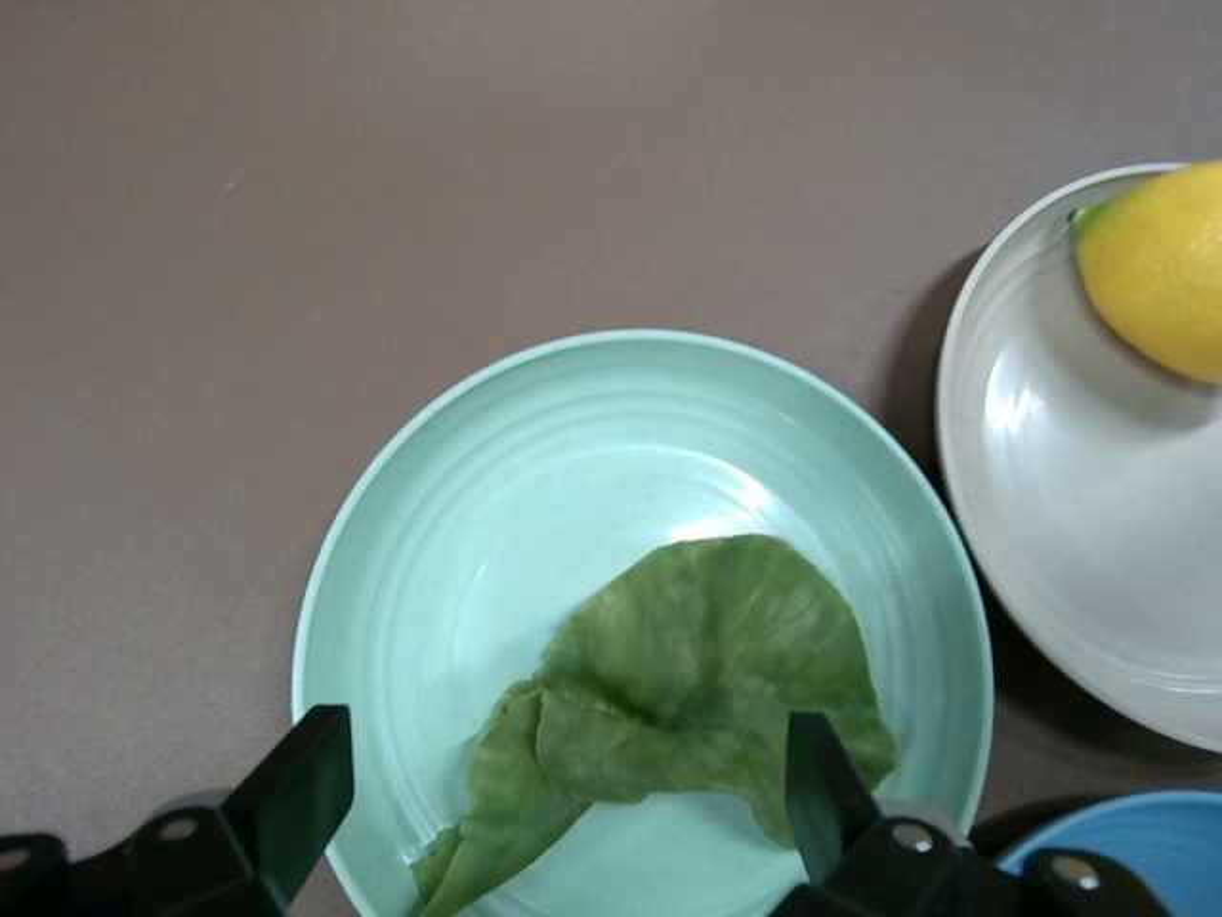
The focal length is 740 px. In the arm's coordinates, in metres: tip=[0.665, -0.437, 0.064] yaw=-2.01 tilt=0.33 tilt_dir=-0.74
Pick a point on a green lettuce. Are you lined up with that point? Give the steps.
Green lettuce: at (669, 686)
Where the gripper would land: (565, 723)
Gap right in the picture ≈ 0.031 m
Gap up in the picture ≈ 0.009 m
Picture right, in the arm's axes = (cos(yaw), sin(yaw)) = (cos(-2.01), sin(-2.01)) = (-0.425, -0.905)
Picture up, in the arm's axes = (-sin(yaw), cos(yaw)) = (0.905, -0.425)
Move = gap right * picture right + gap up * picture up = 0.031 * (-0.425, -0.905) + 0.009 * (0.905, -0.425) = (-0.005, -0.032) m
New position = tip + move = (0.665, -0.437) + (-0.005, -0.032) = (0.660, -0.469) m
Length of the move = sqrt((-0.005)^2 + (-0.032)^2) = 0.032 m
Lined up (within 0.02 m)? 0.032 >= 0.02, so no
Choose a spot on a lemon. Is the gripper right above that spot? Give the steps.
Lemon: at (1148, 247)
Where the gripper would land: (565, 723)
Gap right in the picture ≈ 0.184 m
Gap up in the picture ≈ 0.140 m
Picture right, in the arm's axes = (cos(yaw), sin(yaw)) = (cos(-2.01), sin(-2.01)) = (-0.425, -0.905)
Picture up, in the arm's axes = (-sin(yaw), cos(yaw)) = (0.905, -0.425)
Move = gap right * picture right + gap up * picture up = 0.184 * (-0.425, -0.905) + 0.140 * (0.905, -0.425) = (0.049, -0.226) m
New position = tip + move = (0.665, -0.437) + (0.049, -0.226) = (0.714, -0.663) m
Length of the move = sqrt(0.049^2 + (-0.226)^2) = 0.231 m
Lined up (within 0.02 m)? 0.231 >= 0.02, so no
